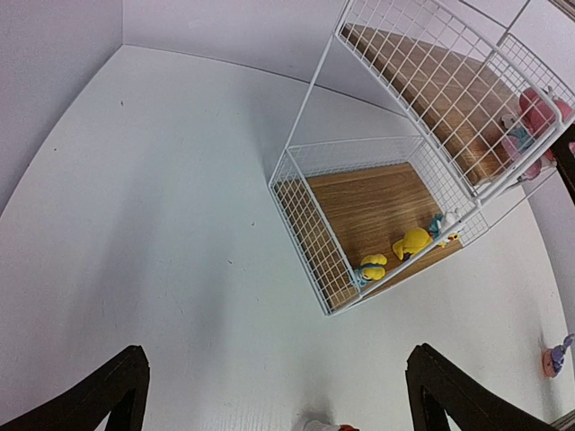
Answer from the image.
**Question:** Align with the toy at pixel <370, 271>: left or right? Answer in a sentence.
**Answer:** Relative to the end effector, the toy at pixel <370, 271> falls on the right.

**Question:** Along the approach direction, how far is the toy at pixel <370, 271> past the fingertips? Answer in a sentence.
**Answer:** The forward distance from the fingertips along the tool axis to the toy at pixel <370, 271> is 8.4 inches.

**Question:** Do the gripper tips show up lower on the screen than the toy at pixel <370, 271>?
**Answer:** Yes.

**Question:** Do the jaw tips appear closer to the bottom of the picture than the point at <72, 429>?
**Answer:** No.

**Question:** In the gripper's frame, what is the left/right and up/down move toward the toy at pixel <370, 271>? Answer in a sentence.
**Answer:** Aligning the claw with the toy at pixel <370, 271> in the gripper's own frame takes 4.1 inches to the right and 4.7 inches down.

